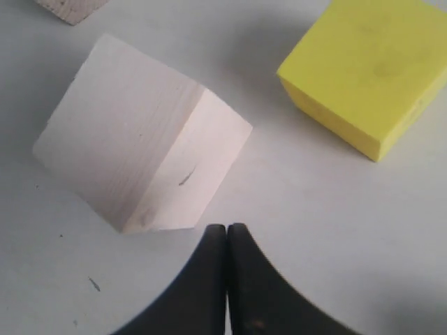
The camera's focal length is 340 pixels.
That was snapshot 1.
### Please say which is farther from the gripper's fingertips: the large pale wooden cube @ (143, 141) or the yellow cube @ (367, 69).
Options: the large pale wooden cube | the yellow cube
the yellow cube

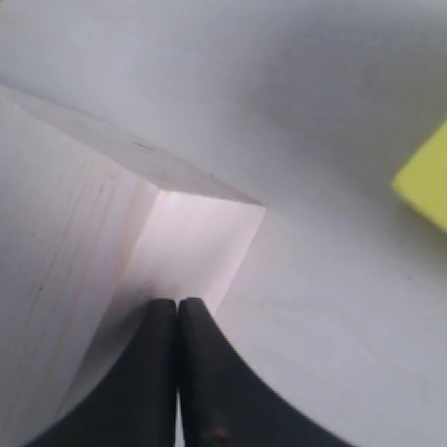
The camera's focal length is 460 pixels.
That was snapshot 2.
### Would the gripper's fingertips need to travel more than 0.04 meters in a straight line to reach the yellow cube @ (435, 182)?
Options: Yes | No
Yes

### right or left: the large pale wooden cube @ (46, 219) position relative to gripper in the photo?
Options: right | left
left

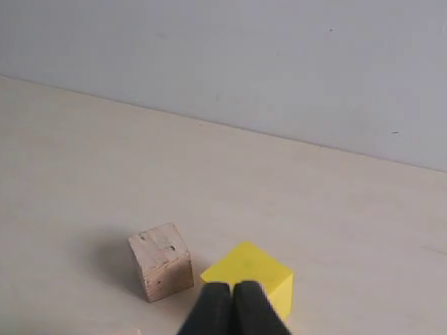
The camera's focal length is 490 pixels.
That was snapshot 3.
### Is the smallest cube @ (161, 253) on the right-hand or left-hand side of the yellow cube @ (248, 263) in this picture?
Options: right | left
left

